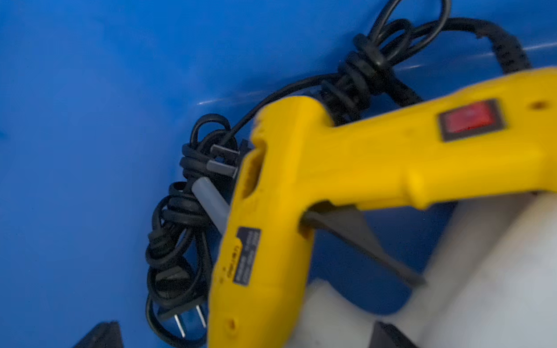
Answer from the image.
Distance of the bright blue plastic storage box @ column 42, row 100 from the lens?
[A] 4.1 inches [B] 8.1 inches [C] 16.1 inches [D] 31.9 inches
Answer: [A]
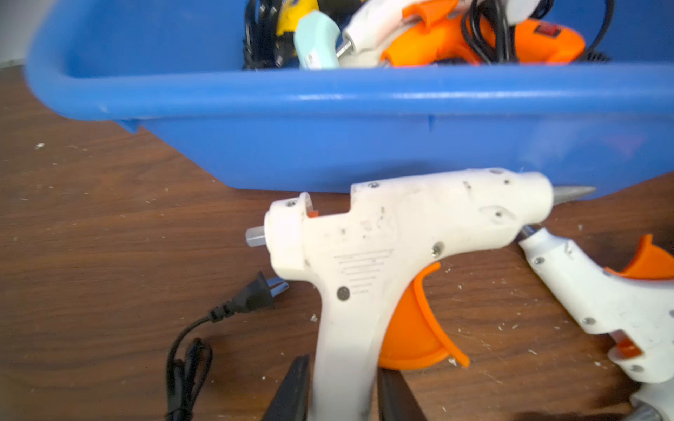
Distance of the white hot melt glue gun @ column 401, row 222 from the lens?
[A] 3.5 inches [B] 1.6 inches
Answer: [A]
